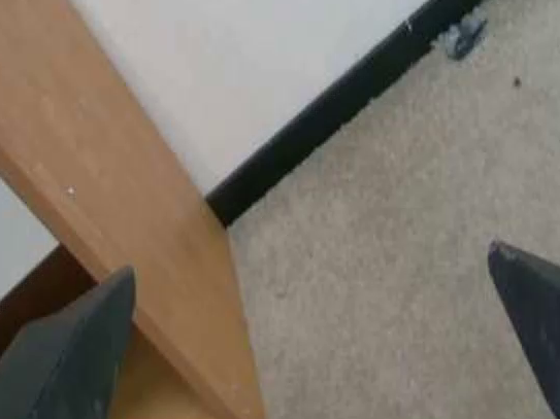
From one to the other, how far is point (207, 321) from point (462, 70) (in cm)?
45.5

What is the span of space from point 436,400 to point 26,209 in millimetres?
385

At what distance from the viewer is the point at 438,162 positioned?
652mm

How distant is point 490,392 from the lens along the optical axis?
46.2 cm

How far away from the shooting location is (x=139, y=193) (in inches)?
20.70

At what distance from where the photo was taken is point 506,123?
0.627m

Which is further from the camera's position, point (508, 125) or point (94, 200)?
point (508, 125)

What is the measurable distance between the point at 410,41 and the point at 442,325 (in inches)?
15.00

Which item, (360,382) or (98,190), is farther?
(360,382)

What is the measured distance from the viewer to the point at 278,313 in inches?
25.81

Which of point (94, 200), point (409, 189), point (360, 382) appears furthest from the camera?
point (409, 189)

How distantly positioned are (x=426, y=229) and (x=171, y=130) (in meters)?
0.366

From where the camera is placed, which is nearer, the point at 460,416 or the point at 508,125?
the point at 460,416

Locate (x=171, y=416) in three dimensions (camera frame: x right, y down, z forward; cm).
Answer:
(-11.8, 16.9, 53.9)

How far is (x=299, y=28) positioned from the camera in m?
0.717

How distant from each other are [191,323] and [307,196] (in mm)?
304

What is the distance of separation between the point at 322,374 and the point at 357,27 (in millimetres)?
389

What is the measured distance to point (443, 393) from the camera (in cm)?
48.5

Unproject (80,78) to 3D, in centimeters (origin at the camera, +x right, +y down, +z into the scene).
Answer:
(-20.6, -10.2, 52.0)

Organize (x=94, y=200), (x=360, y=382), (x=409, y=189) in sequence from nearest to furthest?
(x=94, y=200) → (x=360, y=382) → (x=409, y=189)

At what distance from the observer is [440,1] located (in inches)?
29.98

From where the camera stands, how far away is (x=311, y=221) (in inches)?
28.21

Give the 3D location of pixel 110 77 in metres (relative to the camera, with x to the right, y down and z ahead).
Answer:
(-0.208, -0.122, 0.618)
